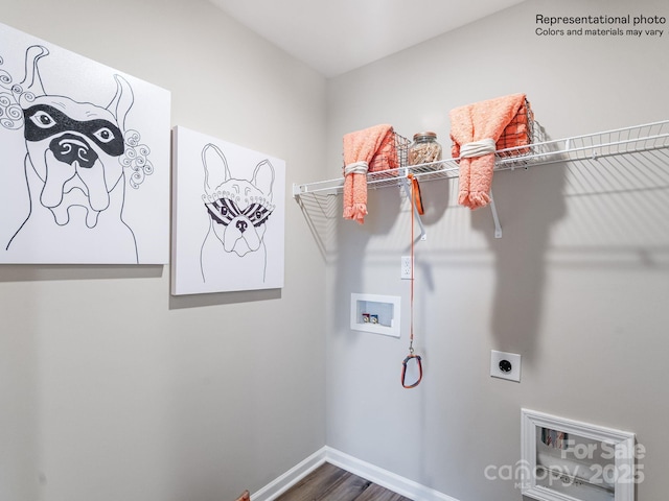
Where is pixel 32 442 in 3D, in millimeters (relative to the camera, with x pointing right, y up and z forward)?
(-919, -585, 1039)

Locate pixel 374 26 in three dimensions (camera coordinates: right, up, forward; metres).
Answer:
(0.20, 1.11, 1.69)

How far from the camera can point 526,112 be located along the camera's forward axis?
1302mm

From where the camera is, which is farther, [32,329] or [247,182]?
[247,182]

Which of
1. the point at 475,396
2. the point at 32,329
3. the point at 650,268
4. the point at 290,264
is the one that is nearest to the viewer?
the point at 32,329

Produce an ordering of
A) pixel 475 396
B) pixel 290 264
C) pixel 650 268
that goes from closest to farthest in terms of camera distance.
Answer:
pixel 650 268 → pixel 475 396 → pixel 290 264

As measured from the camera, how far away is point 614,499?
4.23 feet

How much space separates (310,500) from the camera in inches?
69.1

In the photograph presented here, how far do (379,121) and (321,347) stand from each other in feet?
4.55

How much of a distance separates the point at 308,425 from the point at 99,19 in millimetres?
2117

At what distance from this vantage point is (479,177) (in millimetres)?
1245

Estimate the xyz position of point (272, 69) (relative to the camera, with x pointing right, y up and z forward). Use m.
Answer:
(-0.33, 0.97, 1.83)

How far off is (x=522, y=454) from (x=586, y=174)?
1.20 m

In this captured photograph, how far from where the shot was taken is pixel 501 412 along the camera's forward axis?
1.53 meters

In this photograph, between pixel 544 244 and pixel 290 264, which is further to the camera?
pixel 290 264

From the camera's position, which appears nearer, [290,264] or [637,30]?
[637,30]

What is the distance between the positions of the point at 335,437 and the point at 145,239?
161 centimetres

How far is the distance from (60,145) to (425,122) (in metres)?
1.54

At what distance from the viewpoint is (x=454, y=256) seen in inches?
65.2

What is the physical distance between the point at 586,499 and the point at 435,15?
2175 millimetres

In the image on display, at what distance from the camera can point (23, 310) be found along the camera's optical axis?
3.37ft

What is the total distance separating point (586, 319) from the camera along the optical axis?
1349mm

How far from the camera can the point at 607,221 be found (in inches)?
51.7
